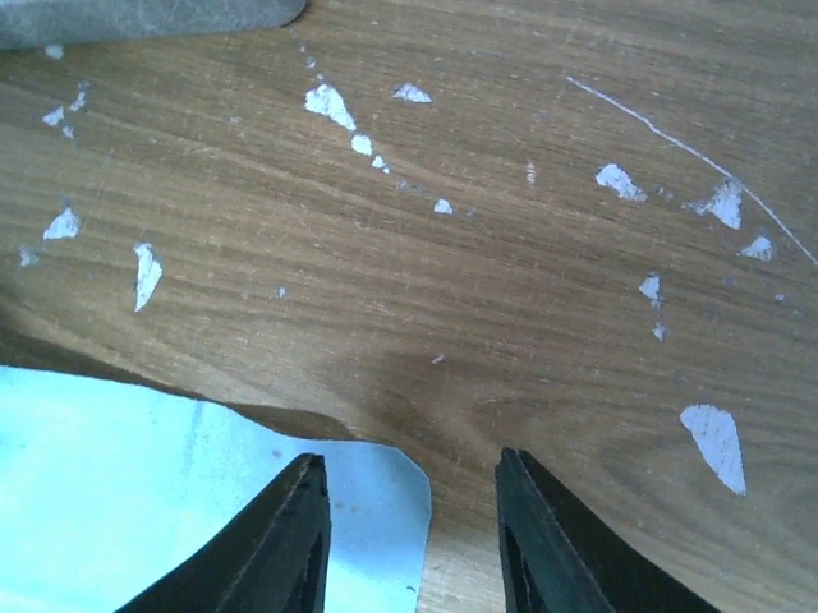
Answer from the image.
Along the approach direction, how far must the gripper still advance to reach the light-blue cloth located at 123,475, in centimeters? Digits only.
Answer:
1.7
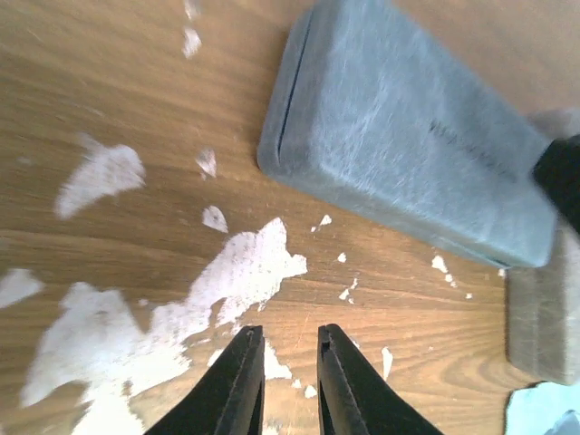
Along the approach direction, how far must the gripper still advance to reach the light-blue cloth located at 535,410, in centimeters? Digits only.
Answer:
9.5
